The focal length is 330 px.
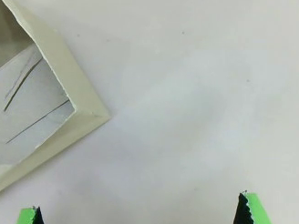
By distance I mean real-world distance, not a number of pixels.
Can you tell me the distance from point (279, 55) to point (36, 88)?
0.614 ft

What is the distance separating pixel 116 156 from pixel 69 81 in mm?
79

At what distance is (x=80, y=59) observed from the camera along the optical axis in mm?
245

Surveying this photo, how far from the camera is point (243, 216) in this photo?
12.7 centimetres

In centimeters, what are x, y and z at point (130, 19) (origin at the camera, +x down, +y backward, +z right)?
(-7.1, -24.6, -1.4)

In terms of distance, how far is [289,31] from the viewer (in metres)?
0.238

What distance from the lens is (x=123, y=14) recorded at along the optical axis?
0.247 m

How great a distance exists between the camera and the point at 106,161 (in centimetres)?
23.6

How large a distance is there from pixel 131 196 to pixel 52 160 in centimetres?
6.5

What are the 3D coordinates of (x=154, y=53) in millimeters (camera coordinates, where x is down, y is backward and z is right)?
(-43, -242, 4)

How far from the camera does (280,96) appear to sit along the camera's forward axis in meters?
0.234

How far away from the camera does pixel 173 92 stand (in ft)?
0.782

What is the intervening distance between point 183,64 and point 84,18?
85 mm

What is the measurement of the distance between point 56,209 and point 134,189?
0.062m

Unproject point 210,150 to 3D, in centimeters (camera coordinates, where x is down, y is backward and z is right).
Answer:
(2.7, -23.3, 4.4)

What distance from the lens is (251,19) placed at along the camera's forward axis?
241 millimetres

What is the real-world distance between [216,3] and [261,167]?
127mm

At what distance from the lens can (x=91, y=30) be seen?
0.247 m
